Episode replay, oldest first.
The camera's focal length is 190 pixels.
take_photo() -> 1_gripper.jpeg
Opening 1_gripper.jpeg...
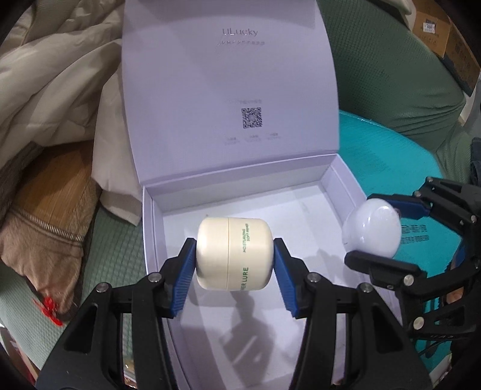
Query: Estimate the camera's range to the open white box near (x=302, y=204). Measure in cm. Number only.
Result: 21.3
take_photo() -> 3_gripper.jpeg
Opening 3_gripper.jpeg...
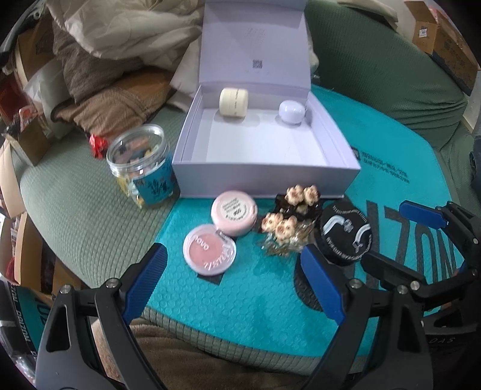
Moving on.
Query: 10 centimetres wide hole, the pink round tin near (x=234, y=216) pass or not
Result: yes
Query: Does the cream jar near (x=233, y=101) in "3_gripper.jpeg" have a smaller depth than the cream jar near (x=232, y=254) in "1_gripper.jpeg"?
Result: no
